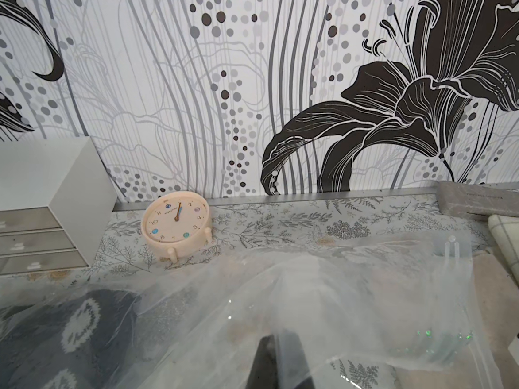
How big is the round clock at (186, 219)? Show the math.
Physical size ~ 12.1 cm
Opposite edges: (146, 241), (209, 208)
Apparent size = sqrt((209 - 146)**2 + (241 - 208)**2) = 71 px
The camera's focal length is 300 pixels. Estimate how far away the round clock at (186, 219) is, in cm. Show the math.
Distance from the camera = focal length * physical size / apparent size = 300 * 12.1 / 71 = 51.1 cm
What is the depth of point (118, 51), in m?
0.466
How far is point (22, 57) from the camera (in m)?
0.461
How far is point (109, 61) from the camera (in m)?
0.474
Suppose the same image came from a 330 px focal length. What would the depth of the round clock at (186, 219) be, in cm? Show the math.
Distance from the camera = focal length * physical size / apparent size = 330 * 12.1 / 71 = 56.2 cm
